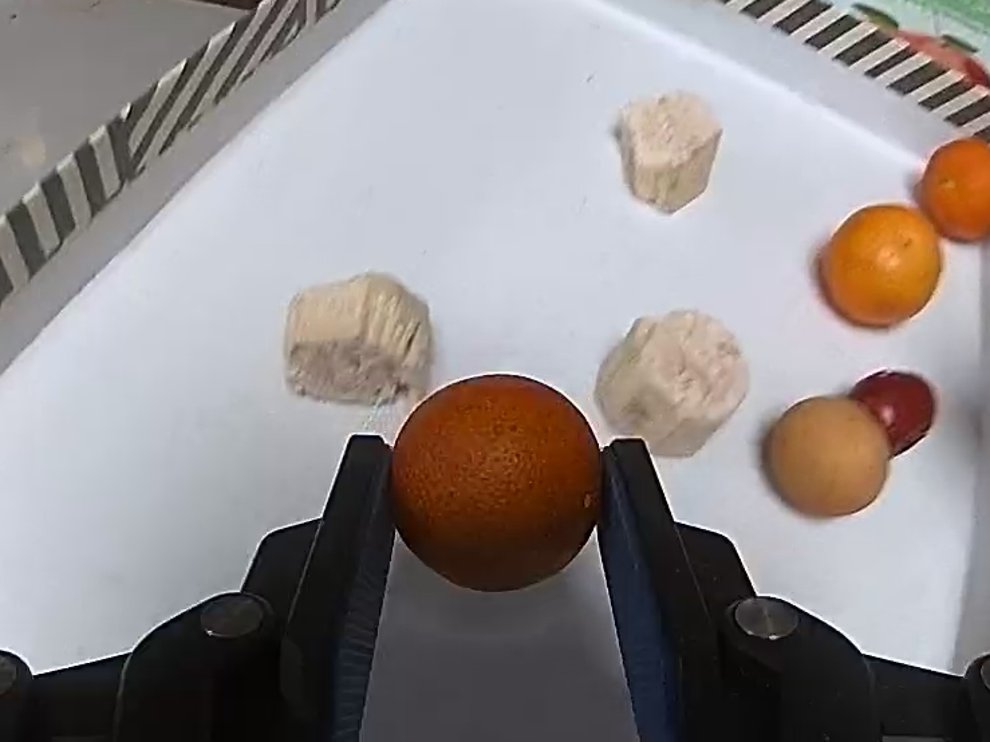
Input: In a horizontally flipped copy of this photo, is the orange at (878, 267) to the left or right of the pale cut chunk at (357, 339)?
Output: Left.
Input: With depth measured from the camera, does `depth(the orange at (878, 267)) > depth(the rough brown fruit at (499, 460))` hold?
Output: Yes.
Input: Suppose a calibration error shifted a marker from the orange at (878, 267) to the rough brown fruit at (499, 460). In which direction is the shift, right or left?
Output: Left.
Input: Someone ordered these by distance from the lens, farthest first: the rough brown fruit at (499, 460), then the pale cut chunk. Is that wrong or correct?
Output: Wrong.
